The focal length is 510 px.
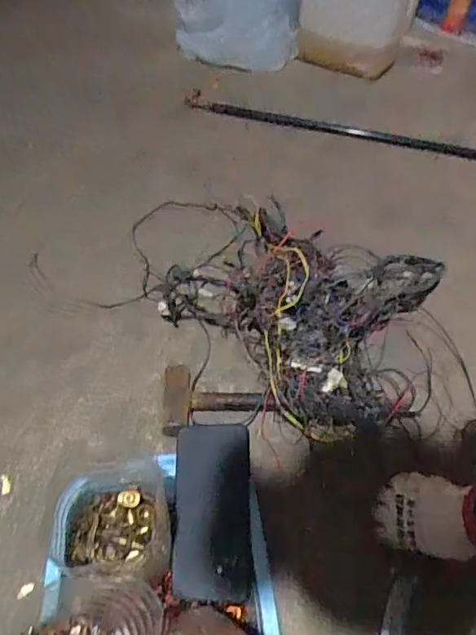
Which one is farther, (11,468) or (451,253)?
(451,253)

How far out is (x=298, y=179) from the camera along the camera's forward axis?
1.216 metres

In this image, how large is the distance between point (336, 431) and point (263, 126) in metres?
0.738

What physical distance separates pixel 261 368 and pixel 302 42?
2.948 ft

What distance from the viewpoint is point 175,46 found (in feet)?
4.168

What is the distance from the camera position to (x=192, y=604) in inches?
18.15

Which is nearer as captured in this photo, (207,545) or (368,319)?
(207,545)

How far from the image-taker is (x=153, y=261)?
913 mm

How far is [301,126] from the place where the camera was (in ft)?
3.779

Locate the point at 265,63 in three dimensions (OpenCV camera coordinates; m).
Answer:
(0.072, -0.670, 1.344)

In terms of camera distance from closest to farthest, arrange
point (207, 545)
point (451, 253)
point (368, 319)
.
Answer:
point (207, 545) < point (368, 319) < point (451, 253)

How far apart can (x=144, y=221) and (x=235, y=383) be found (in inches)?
14.16

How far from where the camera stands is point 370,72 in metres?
1.378

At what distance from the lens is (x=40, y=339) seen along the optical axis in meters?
0.788

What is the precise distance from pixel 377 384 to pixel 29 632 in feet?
1.764

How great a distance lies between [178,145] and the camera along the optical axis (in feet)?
3.992

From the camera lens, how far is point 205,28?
128.1 cm

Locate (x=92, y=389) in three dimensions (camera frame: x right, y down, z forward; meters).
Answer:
(-0.214, 0.106, 0.751)

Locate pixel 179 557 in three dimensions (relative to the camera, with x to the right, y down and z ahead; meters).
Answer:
(-0.055, 0.226, 0.481)

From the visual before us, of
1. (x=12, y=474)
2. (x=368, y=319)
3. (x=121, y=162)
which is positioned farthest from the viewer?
(x=121, y=162)

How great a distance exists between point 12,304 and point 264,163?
66.6cm

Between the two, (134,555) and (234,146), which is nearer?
(134,555)
